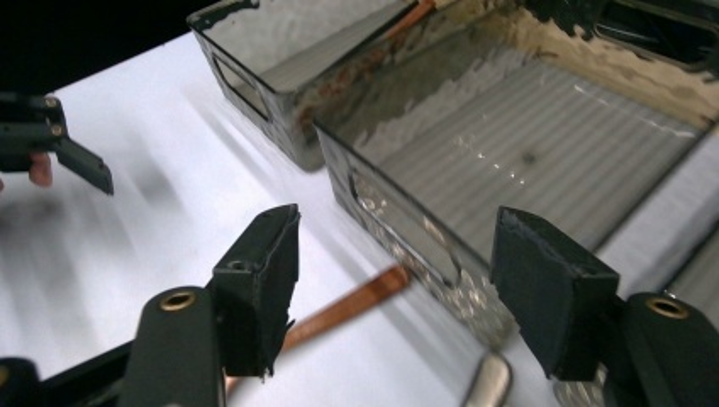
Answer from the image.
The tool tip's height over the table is 12.0cm.
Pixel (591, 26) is 3.3cm above the table.
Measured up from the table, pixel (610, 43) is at 2.6cm.
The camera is 21.5cm above the table.
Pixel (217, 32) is 5.7cm above the table.
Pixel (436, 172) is 0.0cm above the table.
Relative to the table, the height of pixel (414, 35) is 6.7cm.
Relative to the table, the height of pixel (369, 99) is 6.2cm.
